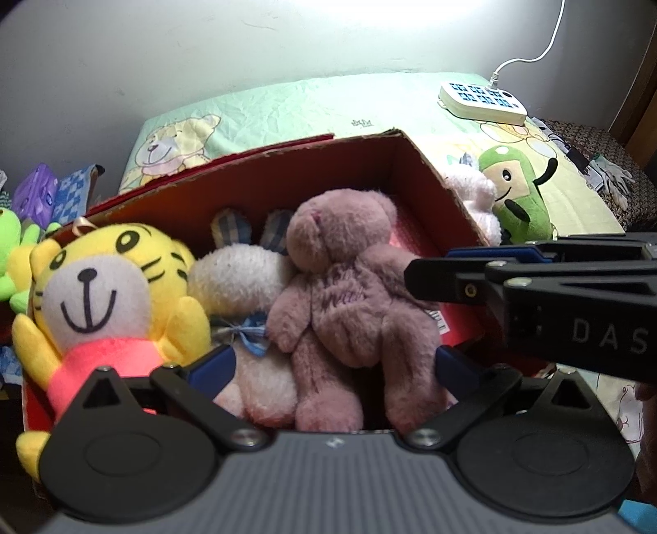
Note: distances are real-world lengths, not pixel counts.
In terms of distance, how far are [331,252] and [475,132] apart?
42.1 centimetres

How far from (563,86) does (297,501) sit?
3.778 feet

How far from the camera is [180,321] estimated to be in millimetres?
150

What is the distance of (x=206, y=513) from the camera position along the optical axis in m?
0.03

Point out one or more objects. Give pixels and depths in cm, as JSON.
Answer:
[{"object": "red cardboard box", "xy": [431, 177], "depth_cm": 18.3}]

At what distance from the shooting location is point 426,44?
50.2 centimetres

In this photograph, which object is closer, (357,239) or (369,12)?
(357,239)

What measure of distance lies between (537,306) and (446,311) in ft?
0.39

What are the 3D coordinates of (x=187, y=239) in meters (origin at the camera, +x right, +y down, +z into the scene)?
(-0.114, -0.026, 0.213)

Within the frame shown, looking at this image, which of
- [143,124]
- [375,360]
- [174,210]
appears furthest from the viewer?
[143,124]

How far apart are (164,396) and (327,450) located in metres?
0.06

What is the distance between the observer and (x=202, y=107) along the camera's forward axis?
1.519 ft

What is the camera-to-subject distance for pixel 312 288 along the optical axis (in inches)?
6.68

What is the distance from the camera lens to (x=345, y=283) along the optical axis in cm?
16.2

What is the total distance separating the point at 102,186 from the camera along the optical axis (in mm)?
525

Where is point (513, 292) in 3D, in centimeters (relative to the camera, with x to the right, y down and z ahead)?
(4.4, 0.5, 6.8)

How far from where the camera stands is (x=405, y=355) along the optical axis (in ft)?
0.47

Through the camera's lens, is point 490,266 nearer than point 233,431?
No
